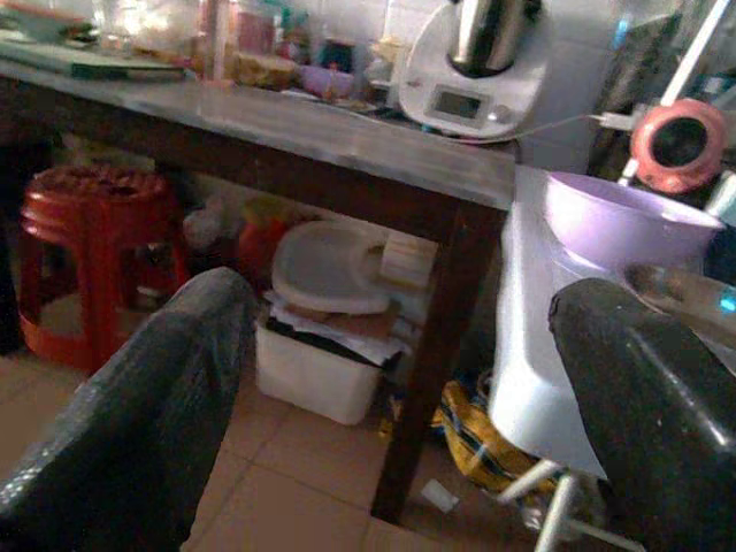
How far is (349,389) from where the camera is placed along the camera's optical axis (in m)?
1.064

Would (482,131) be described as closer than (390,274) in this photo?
Yes

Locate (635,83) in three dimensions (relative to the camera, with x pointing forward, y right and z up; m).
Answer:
(0.972, 0.550, 0.383)

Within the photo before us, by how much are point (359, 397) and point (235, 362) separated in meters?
1.029

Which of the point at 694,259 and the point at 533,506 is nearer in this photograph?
the point at 694,259

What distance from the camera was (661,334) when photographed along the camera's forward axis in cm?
7.1

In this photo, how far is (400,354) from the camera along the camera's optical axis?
41.17 inches

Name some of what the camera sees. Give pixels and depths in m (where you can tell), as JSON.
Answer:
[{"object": "round lid", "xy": [328, 265]}, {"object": "white kitchen machine", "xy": [477, 69], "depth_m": 0.976}, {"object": "white bin", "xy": [323, 368], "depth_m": 1.060}]

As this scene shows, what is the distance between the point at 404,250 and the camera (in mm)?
1178

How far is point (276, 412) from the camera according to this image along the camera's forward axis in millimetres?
1118

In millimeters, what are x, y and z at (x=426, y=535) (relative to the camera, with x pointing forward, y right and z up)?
(921, 109, -530)

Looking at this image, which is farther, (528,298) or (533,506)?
(533,506)

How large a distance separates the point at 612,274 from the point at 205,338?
0.398m

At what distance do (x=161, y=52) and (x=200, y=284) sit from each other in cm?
112.2

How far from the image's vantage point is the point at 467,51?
3.186 ft

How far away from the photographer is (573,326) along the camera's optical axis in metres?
0.092

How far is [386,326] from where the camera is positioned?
108.5cm

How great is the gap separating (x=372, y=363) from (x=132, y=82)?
2.365 ft
